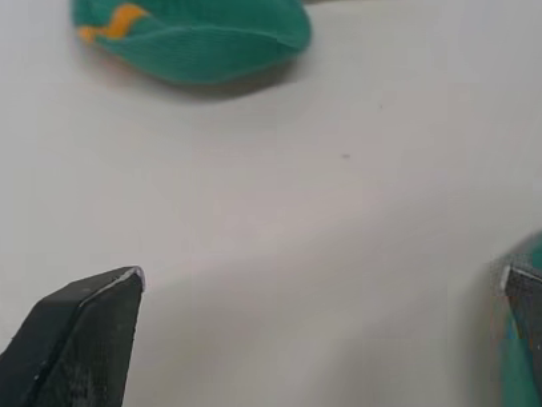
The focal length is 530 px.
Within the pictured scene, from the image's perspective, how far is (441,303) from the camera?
155 mm

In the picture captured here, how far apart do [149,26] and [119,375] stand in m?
0.117

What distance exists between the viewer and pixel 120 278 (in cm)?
9.1

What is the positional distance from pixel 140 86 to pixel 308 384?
0.356 feet

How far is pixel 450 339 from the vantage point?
0.148m

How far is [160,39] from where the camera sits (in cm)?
15.9

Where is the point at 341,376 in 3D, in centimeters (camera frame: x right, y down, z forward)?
(1.9, 4.6, 13.6)

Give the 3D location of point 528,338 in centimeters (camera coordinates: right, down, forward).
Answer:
(4.6, 2.4, 9.1)

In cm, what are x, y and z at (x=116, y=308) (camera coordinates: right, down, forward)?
(-2.5, 1.7, 8.5)

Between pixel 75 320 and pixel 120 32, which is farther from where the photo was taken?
pixel 120 32

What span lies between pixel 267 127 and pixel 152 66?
0.042m

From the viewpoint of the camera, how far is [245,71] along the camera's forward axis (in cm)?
17.7

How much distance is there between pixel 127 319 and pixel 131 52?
0.096 metres

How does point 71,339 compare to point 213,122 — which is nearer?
point 71,339

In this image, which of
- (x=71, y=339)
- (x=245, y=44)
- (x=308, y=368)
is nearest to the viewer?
(x=71, y=339)

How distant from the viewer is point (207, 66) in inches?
6.59

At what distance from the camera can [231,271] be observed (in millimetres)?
145

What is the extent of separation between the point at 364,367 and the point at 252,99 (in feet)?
0.318

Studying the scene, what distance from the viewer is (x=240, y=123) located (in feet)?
0.580

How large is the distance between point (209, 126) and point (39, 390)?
0.405 feet

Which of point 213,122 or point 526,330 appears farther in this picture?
point 213,122

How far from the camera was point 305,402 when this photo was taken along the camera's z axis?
0.424 feet

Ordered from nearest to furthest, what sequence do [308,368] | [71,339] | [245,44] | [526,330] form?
1. [71,339]
2. [526,330]
3. [308,368]
4. [245,44]
